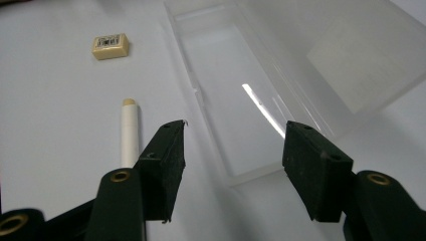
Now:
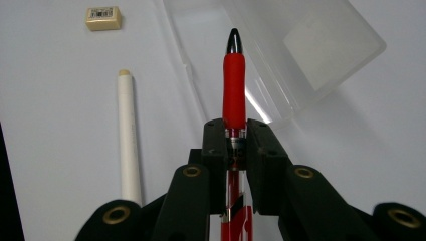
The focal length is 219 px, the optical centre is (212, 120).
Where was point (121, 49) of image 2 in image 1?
[127, 77]
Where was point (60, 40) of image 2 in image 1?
[67, 72]
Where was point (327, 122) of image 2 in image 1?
[369, 149]
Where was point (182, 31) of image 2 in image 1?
[191, 53]
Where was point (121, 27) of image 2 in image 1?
[128, 54]
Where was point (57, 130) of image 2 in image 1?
[57, 169]
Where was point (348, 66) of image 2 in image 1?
[399, 82]
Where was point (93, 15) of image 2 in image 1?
[100, 44]
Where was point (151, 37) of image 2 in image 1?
[158, 62]
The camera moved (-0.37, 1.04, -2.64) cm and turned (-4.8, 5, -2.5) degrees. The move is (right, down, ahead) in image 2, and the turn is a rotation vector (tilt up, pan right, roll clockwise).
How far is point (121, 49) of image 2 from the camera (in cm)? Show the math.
Same point in image 1: (127, 77)
Lens distortion: small
Without the rotation = (127, 77) rotated by (4.8, -5, 2.5) degrees = (105, 51)
Shift in x = 105 - 121 = -16 px
Pixels from centre = 105 - 212 = -107 px
Depth = (focal length × move right - pixels from centre × move ahead) / shift = (219 × (-0.37) - (-107) × (-2.64)) / (-16) = (-81.03 - 282.48) / (-16) = -363.51 / (-16) = 22.7 cm
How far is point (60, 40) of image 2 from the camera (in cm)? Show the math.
Same point in image 1: (67, 72)
Lens distortion: small
Without the rotation = (67, 72) rotated by (4.8, -5, 2.5) degrees = (37, 41)
Shift in x = 37 - 60 = -23 px
Pixels from centre = 37 - 212 = -175 px
Depth = (focal length × move right - pixels from centre × move ahead) / shift = (219 × (-0.37) - (-175) × (-2.64)) / (-23) = (-81.03 - 462) / (-23) = -543.03 / (-23) = 23.6 cm
